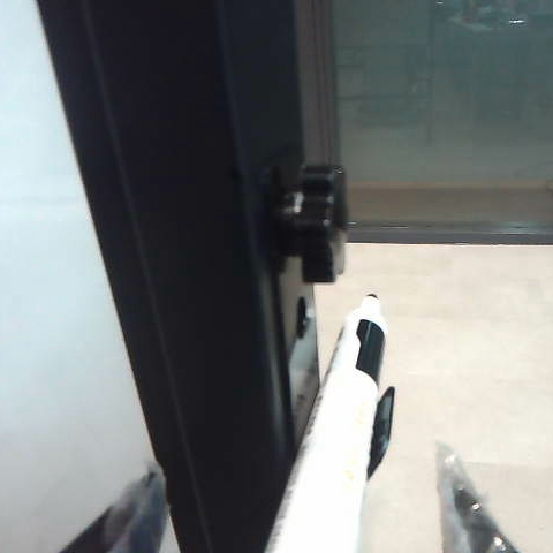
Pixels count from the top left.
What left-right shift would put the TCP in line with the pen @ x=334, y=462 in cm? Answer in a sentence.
The lateral offset of the pen @ x=334, y=462 from the gripper fingertips is 0.6 centimeters to the right.
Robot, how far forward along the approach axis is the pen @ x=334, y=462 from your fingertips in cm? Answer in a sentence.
The along-axis distance from the fingertips to the pen @ x=334, y=462 works out to 0.6 centimeters.
